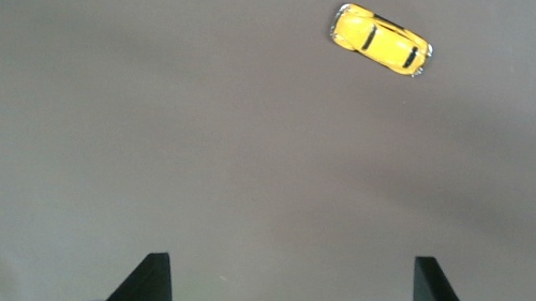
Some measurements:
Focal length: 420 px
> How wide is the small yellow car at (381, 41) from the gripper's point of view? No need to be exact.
Best guess: 4 cm.
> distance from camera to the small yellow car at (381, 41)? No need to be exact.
44 cm, roughly.
